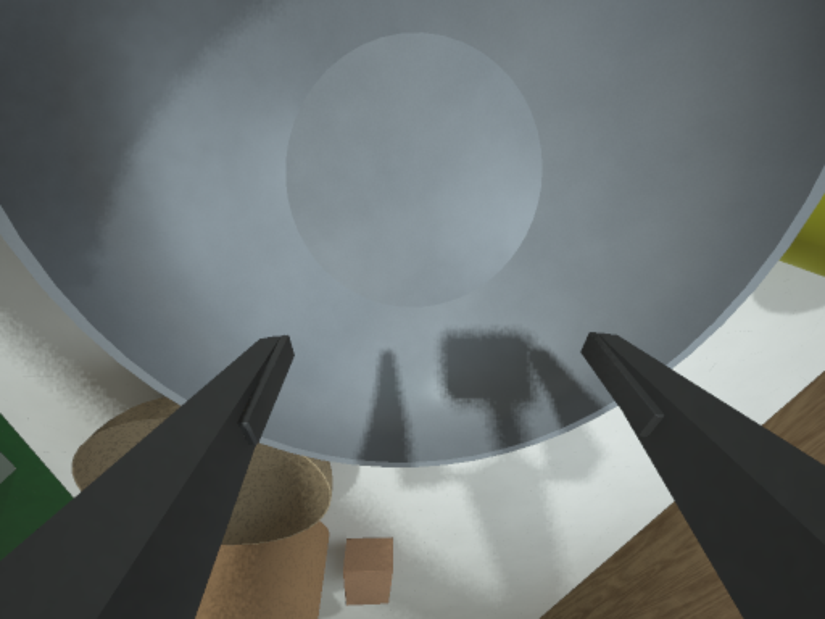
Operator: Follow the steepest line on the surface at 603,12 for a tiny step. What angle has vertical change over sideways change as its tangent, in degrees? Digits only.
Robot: 32
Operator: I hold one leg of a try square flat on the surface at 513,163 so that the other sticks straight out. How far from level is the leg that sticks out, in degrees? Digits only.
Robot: 90
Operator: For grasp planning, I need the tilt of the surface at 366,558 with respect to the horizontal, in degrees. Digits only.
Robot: 90
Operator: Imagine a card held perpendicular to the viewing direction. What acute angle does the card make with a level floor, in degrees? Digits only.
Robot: 32
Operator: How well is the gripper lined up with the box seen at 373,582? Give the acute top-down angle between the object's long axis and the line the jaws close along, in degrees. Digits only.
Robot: 86
